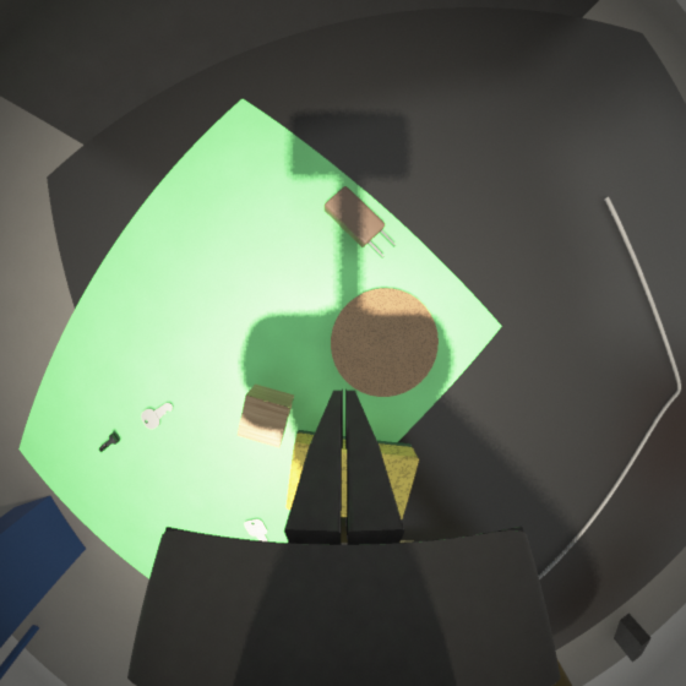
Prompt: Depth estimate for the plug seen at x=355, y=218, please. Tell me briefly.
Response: The estimated depth of the plug seen at x=355, y=218 from the camera is 22.8 centimetres.

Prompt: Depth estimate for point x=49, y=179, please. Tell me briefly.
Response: The estimated depth of point x=49, y=179 from the camera is 22.3 centimetres.

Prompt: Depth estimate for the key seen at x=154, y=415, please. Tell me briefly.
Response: The estimated depth of the key seen at x=154, y=415 from the camera is 25.3 centimetres.

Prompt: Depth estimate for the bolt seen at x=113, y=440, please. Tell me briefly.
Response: The estimated depth of the bolt seen at x=113, y=440 from the camera is 24.7 centimetres.

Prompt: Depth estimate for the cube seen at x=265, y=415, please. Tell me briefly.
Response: The estimated depth of the cube seen at x=265, y=415 from the camera is 22.7 centimetres.

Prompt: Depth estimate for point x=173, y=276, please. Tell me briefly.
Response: The estimated depth of point x=173, y=276 from the camera is 24.4 centimetres.

